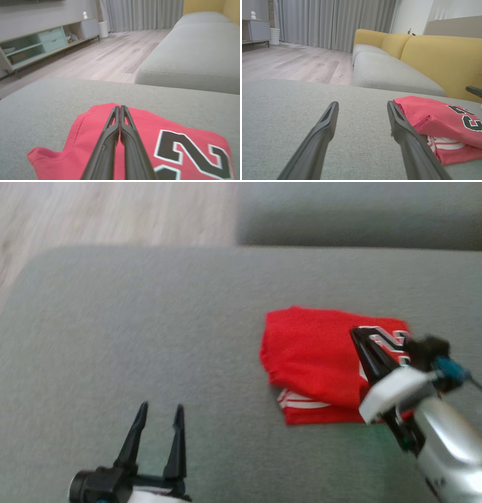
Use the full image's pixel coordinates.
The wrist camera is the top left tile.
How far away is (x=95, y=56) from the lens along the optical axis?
2.005 m

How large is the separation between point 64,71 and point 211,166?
5.848ft

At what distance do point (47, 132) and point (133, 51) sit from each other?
6.031 feet

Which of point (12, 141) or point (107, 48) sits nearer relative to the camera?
point (12, 141)

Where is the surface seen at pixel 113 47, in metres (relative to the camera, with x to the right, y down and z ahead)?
(-0.116, -0.764, 2.306)

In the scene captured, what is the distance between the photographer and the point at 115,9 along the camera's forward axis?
354.6cm

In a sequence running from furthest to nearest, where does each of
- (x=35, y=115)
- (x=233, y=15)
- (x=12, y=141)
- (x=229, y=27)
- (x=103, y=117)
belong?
(x=233, y=15) → (x=229, y=27) → (x=35, y=115) → (x=12, y=141) → (x=103, y=117)

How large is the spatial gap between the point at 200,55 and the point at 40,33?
210.7 cm

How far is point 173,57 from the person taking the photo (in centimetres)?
54.5

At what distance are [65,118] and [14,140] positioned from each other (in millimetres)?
109

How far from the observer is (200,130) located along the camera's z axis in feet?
0.525

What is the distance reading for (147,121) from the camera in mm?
181

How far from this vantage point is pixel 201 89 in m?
0.439

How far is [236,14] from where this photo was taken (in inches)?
47.29

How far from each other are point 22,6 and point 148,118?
8.540 feet

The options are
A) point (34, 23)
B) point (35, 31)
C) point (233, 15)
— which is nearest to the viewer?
point (233, 15)

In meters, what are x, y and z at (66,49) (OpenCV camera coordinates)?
(-1.138, -0.860, 2.659)

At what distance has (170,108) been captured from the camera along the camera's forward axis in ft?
0.819

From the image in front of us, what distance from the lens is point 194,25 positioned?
102.5 centimetres

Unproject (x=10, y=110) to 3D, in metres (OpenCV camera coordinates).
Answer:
(-0.320, 0.059, 0.343)

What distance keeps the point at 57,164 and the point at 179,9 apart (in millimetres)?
3690

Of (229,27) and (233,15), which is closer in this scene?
(229,27)

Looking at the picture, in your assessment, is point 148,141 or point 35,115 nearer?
point 148,141
